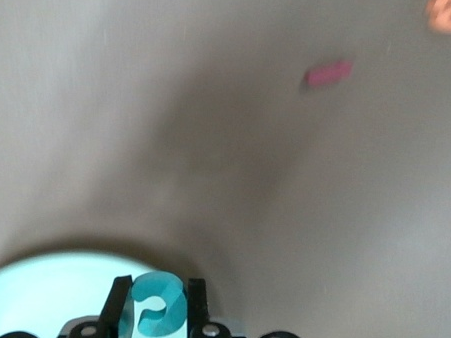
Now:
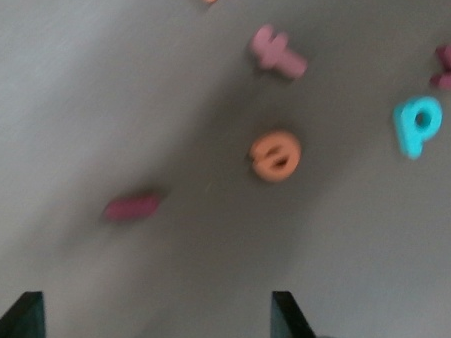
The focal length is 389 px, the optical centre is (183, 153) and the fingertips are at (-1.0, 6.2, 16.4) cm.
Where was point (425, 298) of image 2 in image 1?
out of view
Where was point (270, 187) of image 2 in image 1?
[447, 39]
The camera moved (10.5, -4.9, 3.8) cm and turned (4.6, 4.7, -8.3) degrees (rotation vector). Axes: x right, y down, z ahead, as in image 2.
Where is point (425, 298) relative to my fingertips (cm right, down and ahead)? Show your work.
Match in image 1: out of view, so can't triangulate
Estimated depth ≈ 25.8 cm
Right of the camera ≈ 16.3 cm
Down from the camera ≈ 9.8 cm
Offset = (right, down, depth) − fingertips = (16.3, 9.8, 25.8) − (-1.0, 6.2, 16.4) = (17.3, 3.6, 9.4) cm
Between the fingers? no
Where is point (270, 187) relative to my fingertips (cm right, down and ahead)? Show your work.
Match in image 1: (447, 39)
Lens distortion: small
Corrected for the turn = (447, 39) rotated by (-4.6, -4.7, 8.3) degrees = (410, 111)
Disparity in x = 410 − 270 = 140 px
Pixels from centre = 410 − 183 = 227 px
Depth = (focal length × move right − pixels from centre × move ahead) ÷ disparity = (389 × 10.5 − 227 × 3.8) ÷ 140 = (4084.5 − 862.6) ÷ 140 = 3221.9 ÷ 140 = 23.0 cm
Right of the camera = (x − centre x) × depth ÷ focal length = (270 − 183) × 23.0 ÷ 389 = 5.1 cm
Down from the camera = (y − centre y) × depth ÷ focal length = (187 − 153) × 23.0 ÷ 389 = 2.0 cm
Offset = (right, down, depth) − fingertips = (5.1, 2.0, 23.0) − (-1.0, 6.2, 16.4) = (6.1, -4.2, 6.6) cm
Between the fingers? no
